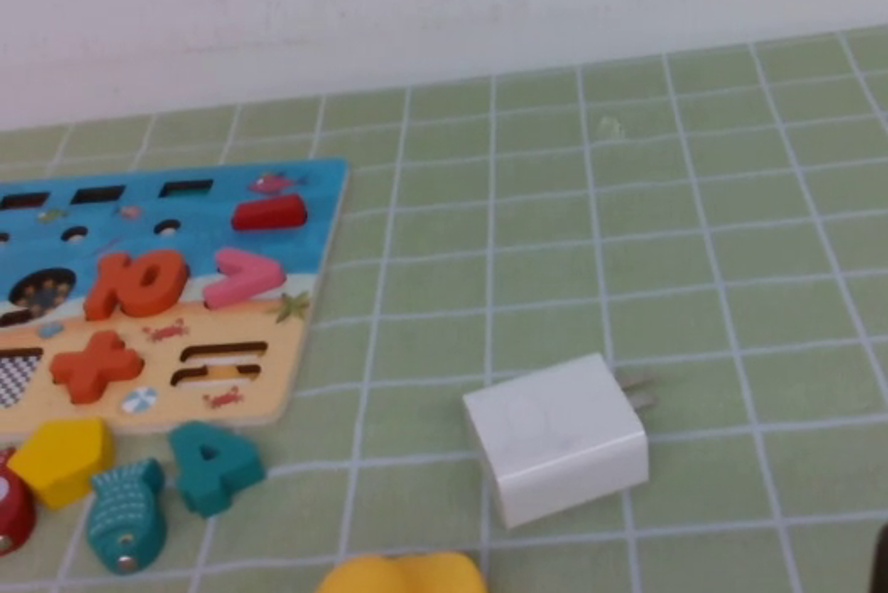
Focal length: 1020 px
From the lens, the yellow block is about three hundred fifty-two millimetres away.
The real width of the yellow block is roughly thirty-two millimetres.
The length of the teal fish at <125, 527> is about thirty-six millimetres.
